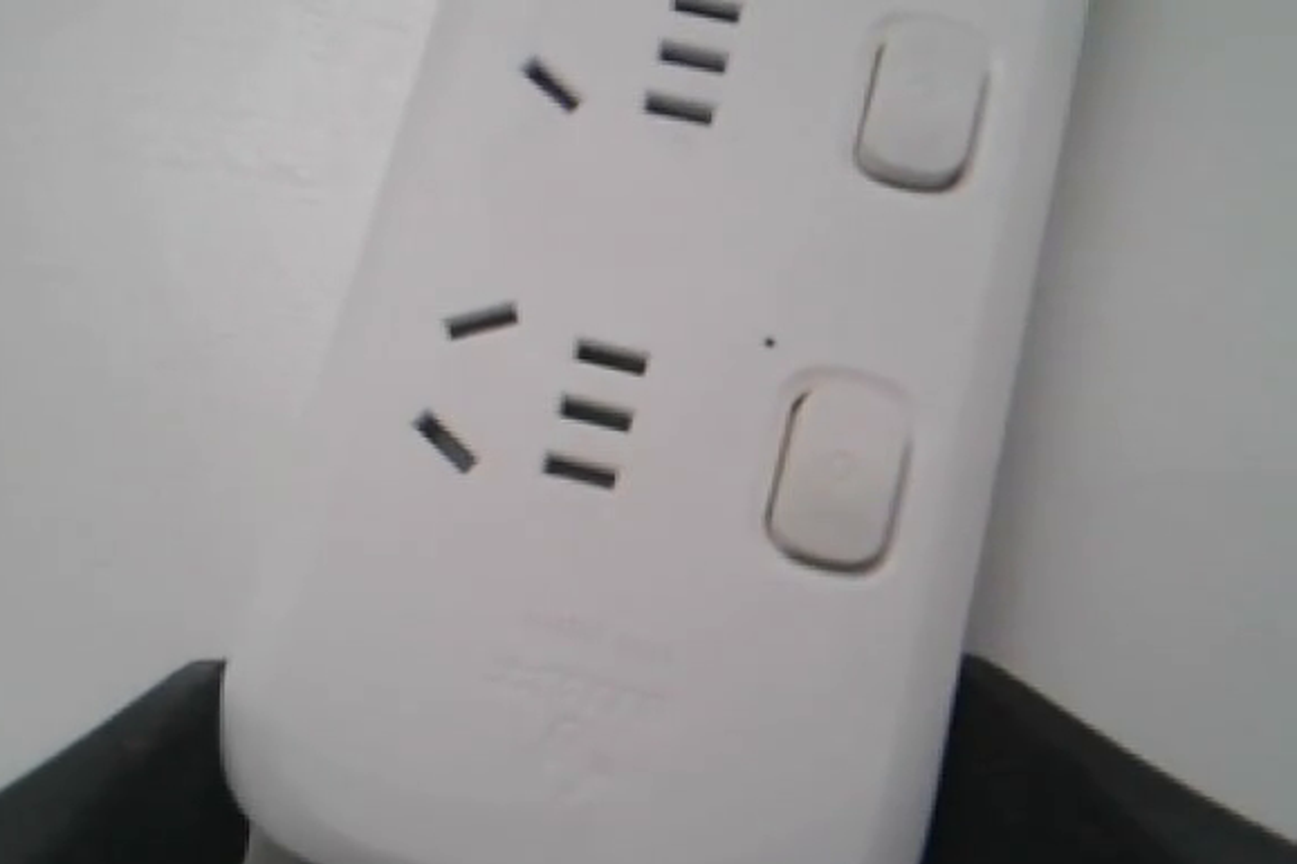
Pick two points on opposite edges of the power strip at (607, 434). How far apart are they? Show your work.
True size ~ 6.9 cm
Edges: (323, 379), (986, 509)
Apparent size = sqrt((986 - 323)**2 + (509 - 379)**2) = 676 px
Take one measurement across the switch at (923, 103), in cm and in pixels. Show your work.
True size ~ 1.2 cm
Edges: (871, 92), (979, 115)
Apparent size = sqrt((979 - 871)**2 + (115 - 92)**2) = 110 px
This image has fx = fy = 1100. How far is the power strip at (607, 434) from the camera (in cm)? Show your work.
Depth = focal length * true size / apparent size = 1100 * 6.9 / 676 = 11.2 cm
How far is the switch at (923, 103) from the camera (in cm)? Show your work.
Depth = focal length * true size / apparent size = 1100 * 1.2 / 110 = 12.0 cm
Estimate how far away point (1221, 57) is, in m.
0.15
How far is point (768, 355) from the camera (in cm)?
11.3
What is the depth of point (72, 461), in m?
0.14
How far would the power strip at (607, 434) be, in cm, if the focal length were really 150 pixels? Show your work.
Depth = focal length * true size / apparent size = 150 * 6.9 / 676 = 1.5 cm
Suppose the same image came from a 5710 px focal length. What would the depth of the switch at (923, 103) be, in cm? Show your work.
Depth = focal length * true size / apparent size = 5710 * 1.2 / 110 = 62.3 cm
